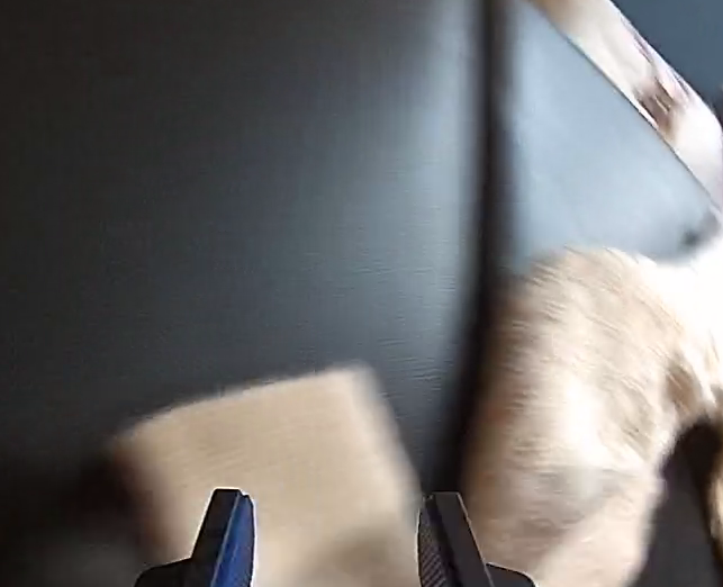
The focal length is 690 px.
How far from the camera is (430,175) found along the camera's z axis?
1.075 ft

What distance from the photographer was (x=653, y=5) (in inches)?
41.12

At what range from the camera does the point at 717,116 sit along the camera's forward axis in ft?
3.821

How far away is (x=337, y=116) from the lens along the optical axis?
0.306 meters

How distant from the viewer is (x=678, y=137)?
97.4 centimetres

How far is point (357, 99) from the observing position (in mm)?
320

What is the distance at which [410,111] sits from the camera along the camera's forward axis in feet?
1.122

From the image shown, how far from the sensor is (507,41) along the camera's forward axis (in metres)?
0.455

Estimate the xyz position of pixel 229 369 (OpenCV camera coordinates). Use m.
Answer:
(-0.042, 0.024, 0.219)

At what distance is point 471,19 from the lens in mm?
434
